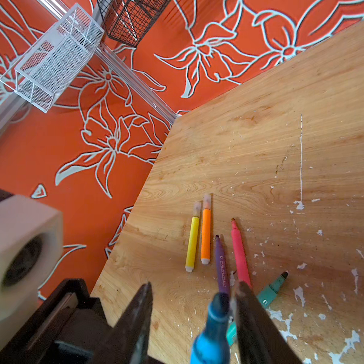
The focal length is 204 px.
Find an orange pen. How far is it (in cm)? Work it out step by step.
Location: (205, 235)
Endpoints: (205, 264), (207, 194)
Size in the image = sqrt((207 - 205)^2 + (264 - 194)^2) = 70 px
Physical size ≈ 13.8 cm
Distance from the camera = focal length * physical size / size in the image = 204 * 13.8 / 70 = 40.2 cm
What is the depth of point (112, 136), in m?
0.738
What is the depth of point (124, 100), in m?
0.779
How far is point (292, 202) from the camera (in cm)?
29.8
